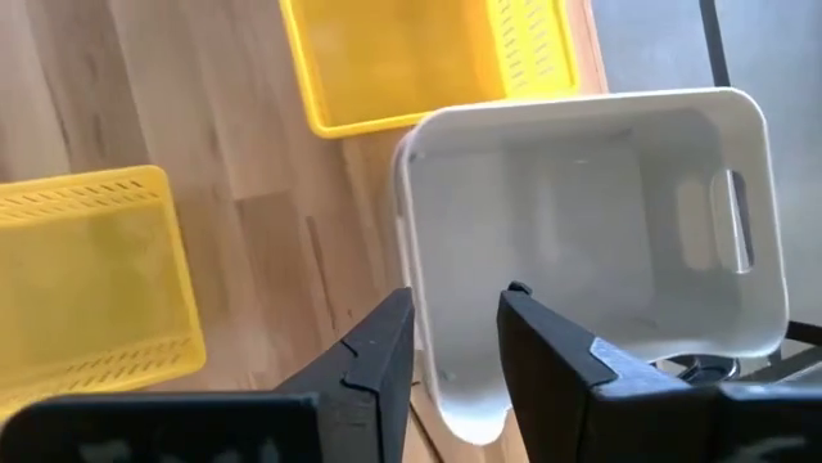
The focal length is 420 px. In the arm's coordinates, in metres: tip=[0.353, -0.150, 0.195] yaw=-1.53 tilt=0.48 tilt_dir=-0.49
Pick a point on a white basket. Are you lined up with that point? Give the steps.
White basket: pixel (604, 220)
Where the gripper would land: (360, 273)
Error right in the picture ≈ 0.176 m
Error up in the picture ≈ 0.039 m
Picture right, in the arm's axes = (cos(yaw), sin(yaw)) = (cos(-1.53), sin(-1.53)) = (0.041, -0.999)
Picture up, in the arm's axes = (-sin(yaw), cos(yaw)) = (0.999, 0.041)
Move = error right × picture right + error up × picture up = 0.176 × (0.041, -0.999) + 0.039 × (0.999, 0.041) = (0.046, -0.174) m
Goal = tip + move = (0.353, -0.150) + (0.046, -0.174) = (0.399, -0.324) m
Distance to move = √(0.046² + (-0.174)²) = 0.180 m
Lined up (within 0.02 m)? 0.180 ≥ 0.02, so no
